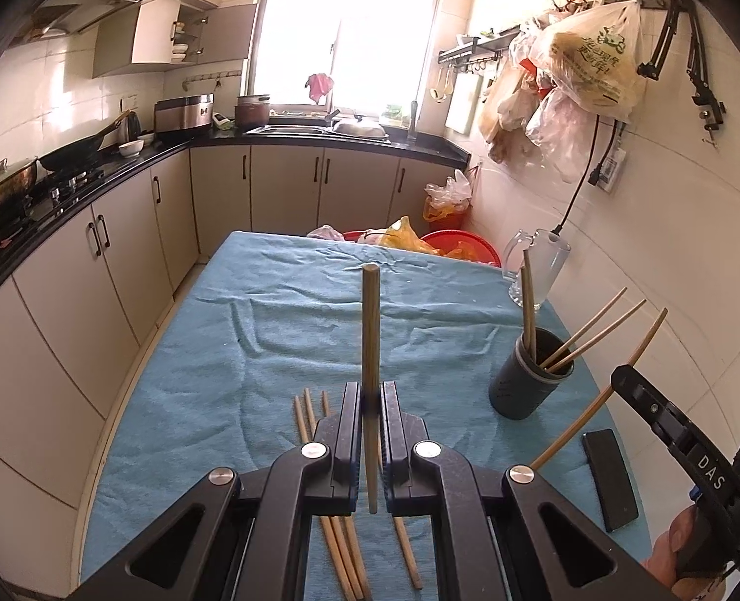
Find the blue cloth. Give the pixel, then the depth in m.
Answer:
(256, 339), 0.379 m

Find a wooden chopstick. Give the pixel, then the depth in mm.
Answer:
[371, 325], 106 mm

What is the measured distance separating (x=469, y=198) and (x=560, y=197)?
0.618 metres

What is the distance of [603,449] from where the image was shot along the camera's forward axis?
0.299m

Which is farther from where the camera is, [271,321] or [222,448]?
[271,321]

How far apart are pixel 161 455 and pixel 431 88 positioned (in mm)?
2023

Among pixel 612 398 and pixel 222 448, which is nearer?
pixel 222 448

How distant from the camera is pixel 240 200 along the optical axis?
143.5cm

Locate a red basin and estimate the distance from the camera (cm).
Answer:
(464, 244), 101.7 cm

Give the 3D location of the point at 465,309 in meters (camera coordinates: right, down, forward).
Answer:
(0.167, 0.014, 0.507)

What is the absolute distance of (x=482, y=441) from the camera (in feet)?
1.031

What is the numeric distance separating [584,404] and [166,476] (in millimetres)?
575

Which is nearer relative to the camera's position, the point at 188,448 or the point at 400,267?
the point at 188,448

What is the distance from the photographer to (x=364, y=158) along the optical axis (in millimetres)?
1347

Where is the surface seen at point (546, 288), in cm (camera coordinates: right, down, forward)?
(35.6, -2.7, 53.5)

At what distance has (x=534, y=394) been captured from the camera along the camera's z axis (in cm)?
30.7

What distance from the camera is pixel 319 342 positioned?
397 millimetres

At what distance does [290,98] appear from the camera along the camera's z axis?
1.627m

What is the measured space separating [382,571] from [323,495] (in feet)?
0.744

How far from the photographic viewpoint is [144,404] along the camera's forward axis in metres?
0.261
